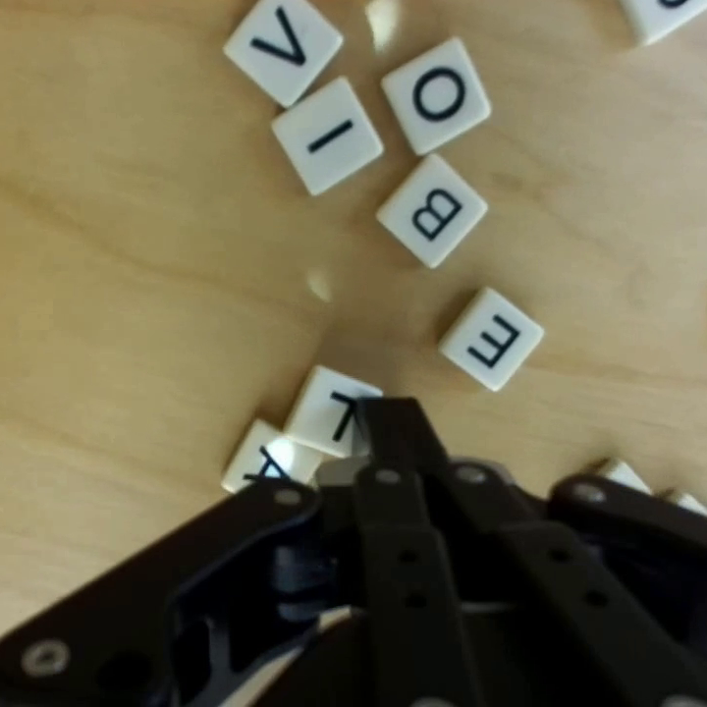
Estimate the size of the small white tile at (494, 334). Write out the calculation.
Actual size ≈ 1.9 cm
Endpoints: (466, 371), (516, 307)
Size in pixels = √((516 − 466)² + (371 − 307)²) = 81 px
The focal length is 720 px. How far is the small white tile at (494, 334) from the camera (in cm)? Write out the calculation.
Depth = focal length × actual size / size in pixels = 720 × 1.9 / 81 = 16.9 cm
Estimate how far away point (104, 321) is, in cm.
16.5
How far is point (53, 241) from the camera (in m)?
0.160
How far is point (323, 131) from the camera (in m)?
0.154
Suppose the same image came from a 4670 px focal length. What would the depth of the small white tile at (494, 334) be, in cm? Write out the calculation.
Depth = focal length × actual size / size in pixels = 4670 × 1.9 / 81 = 109.5 cm
